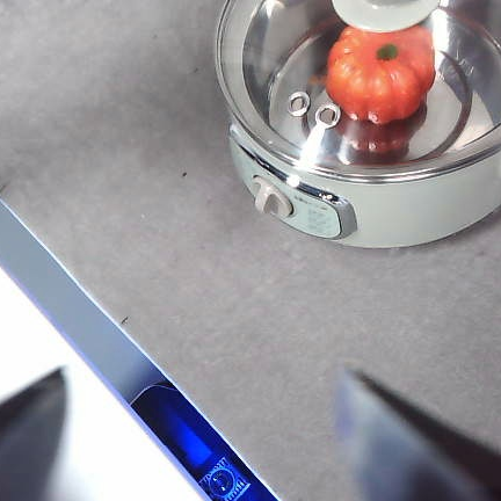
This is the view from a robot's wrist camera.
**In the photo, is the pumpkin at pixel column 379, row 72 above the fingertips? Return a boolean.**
True.

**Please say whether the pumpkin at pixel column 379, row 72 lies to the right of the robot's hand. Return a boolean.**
true

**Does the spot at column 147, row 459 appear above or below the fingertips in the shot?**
In the shot, the spot at column 147, row 459 is below the fingertips.

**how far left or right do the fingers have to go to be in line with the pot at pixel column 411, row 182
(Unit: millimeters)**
Best guess: 128 millimeters to the right.

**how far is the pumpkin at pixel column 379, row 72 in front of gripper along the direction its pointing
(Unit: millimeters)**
300 millimeters.

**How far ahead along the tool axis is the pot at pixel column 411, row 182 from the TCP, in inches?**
8.2 inches.

